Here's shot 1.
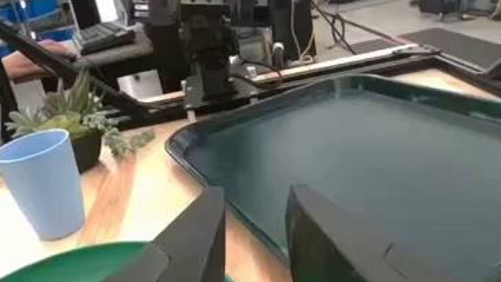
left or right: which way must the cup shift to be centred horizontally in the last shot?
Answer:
right
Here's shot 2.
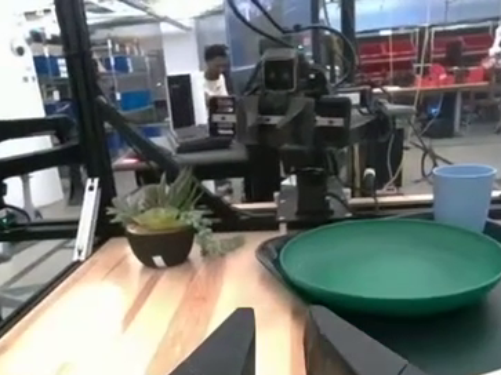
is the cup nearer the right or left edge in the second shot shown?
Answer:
right
